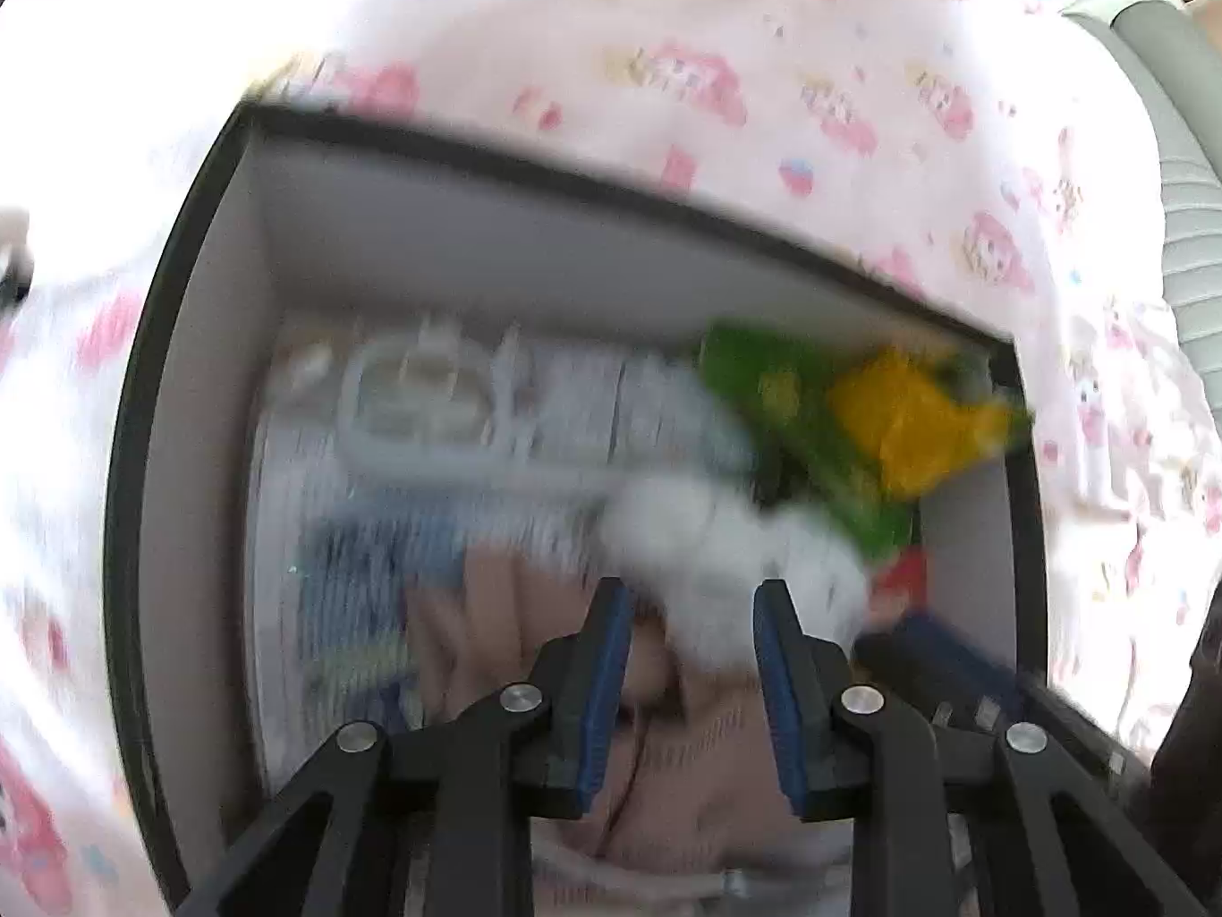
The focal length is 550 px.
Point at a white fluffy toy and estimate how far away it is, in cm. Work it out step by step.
Position in the image: (679, 536)
Edge pixels: (703, 667), (752, 504)
Apparent size = sqrt((752 - 703)**2 + (667 - 504)**2) = 170 px
Physical size ~ 5.1 cm
Distance = focal length * physical size / apparent size = 550 * 5.1 / 170 = 16.5 cm
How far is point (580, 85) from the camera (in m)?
0.24
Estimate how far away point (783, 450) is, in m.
0.22
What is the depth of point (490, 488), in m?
0.16
